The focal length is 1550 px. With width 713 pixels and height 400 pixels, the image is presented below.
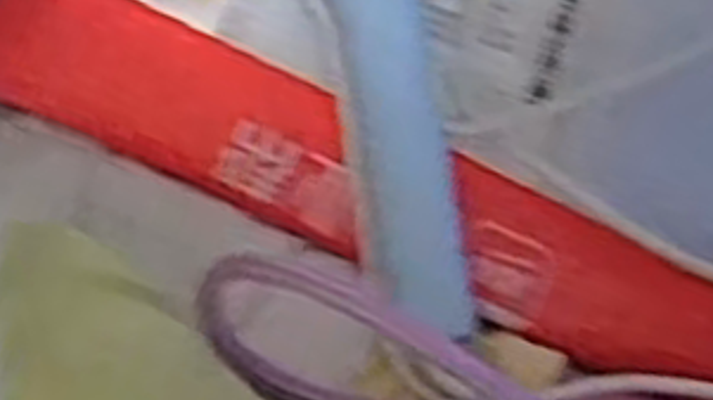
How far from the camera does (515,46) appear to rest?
0.62 m

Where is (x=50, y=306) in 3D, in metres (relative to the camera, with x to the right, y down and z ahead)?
(-0.098, 0.034, 0.495)

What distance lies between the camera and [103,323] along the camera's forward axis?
502mm

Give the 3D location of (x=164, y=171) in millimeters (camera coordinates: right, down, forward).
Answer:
(-75, -11, 606)

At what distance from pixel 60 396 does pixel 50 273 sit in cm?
4.4

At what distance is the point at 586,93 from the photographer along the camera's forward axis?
23.91 inches

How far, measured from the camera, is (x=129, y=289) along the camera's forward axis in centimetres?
51.9

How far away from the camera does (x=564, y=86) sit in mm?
612

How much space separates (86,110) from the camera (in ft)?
1.99

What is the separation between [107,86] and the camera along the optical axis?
23.82 inches

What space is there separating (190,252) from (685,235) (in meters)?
0.19

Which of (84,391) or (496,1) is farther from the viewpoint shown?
(496,1)

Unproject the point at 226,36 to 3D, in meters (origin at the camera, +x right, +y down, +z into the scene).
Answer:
(-0.051, -0.065, 0.610)

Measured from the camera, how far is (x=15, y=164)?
59.9 cm

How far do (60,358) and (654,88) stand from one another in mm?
254

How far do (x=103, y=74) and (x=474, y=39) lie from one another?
14.7 centimetres

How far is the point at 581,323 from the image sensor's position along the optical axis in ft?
1.96

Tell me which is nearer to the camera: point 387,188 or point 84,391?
point 84,391

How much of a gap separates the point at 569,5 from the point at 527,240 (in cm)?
9.7

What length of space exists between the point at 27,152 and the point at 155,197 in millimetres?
54
